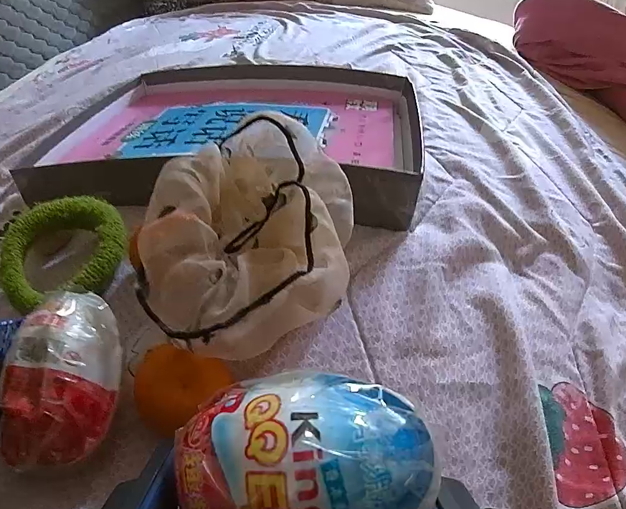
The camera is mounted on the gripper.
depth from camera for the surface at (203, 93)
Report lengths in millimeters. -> Its depth is about 391 millimeters.
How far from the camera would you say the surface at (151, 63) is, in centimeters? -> Somewhere near 50.3 centimeters.
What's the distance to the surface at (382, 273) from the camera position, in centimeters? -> It's about 19.0 centimeters away.
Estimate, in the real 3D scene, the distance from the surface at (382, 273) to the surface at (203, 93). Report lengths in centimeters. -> Looks like 31.8 centimeters.
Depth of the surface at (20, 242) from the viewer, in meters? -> Estimated at 0.164 meters.
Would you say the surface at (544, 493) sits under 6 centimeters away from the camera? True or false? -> False.
